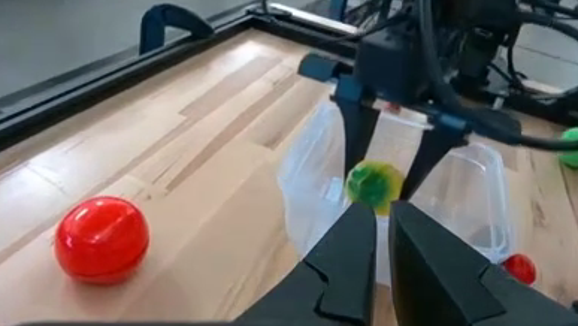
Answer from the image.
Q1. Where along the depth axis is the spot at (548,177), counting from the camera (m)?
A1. approximately 0.530 m

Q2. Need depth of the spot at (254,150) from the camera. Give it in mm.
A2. approximately 487 mm

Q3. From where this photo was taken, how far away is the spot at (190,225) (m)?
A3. approximately 0.383 m

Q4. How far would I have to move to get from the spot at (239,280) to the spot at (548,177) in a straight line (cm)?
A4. approximately 38.9 cm

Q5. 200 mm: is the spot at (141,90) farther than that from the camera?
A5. yes

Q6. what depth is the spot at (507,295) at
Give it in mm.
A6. approximately 62 mm

